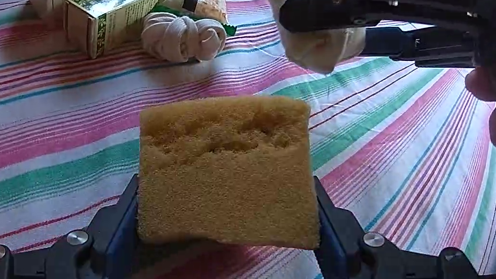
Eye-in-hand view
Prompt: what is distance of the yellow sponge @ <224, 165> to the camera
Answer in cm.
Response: 10.0

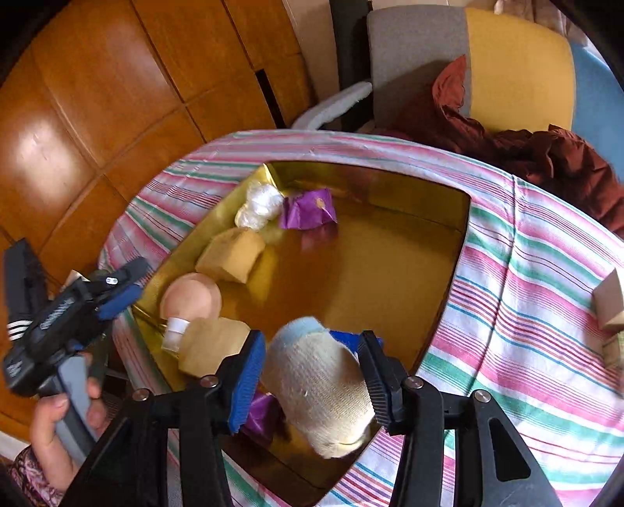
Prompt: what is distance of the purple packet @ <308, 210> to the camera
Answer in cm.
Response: 24.8

